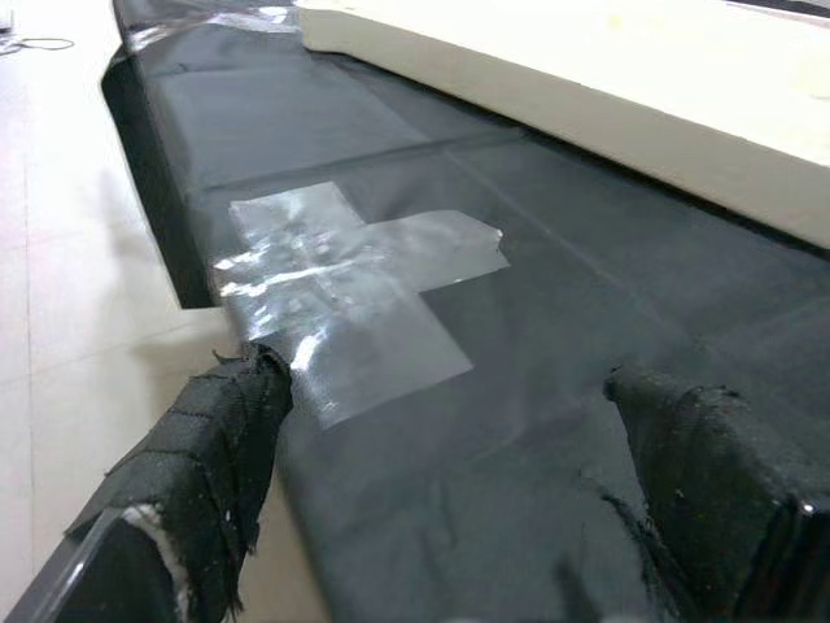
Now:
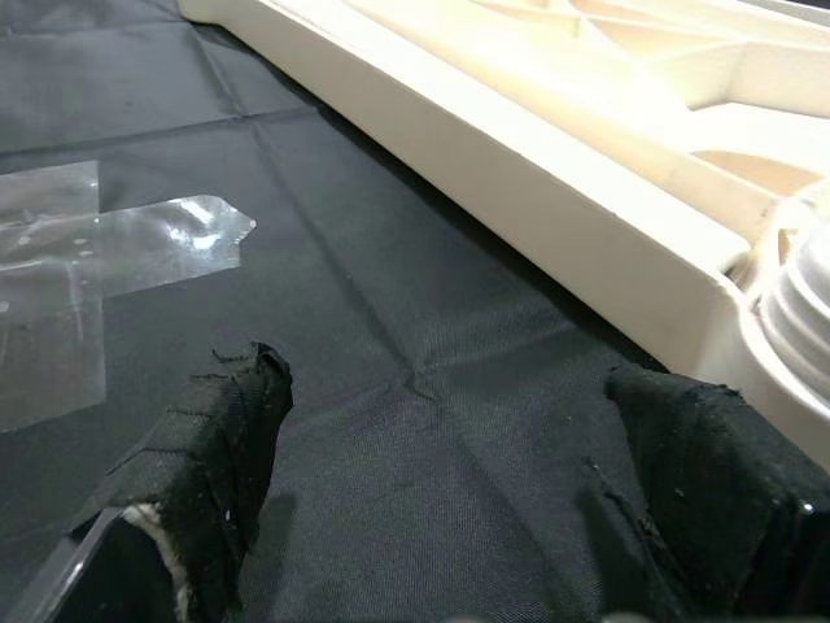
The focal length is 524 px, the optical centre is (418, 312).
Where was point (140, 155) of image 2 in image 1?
[366, 176]
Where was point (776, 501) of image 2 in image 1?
on the gripper
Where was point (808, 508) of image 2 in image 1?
on the gripper
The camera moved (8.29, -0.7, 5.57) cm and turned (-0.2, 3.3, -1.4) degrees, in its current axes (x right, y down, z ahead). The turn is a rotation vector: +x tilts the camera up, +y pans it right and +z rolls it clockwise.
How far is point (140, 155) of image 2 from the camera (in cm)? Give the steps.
Same point in image 1: (366, 176)
Lens distortion: small
With the camera's turn undone = (366, 176) rotated by (0.2, -3.3, 1.4) degrees = (339, 171)
Parallax in x = 339 - 140 = 199 px
Pixels from centre = 339 - 418 = -79 px
Depth = (focal length * move right - pixels from centre * move ahead) / parallax = (524 * 8.29 - (-79) * 5.57) / 199 = (4343.96 - (-440.03)) / 199 = 4783.99 / 199 = 24.0 cm
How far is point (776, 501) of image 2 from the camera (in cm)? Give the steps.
Same point in image 1: it moves with the camera, so can't triangulate
Depth by eye ~ 6.1 cm
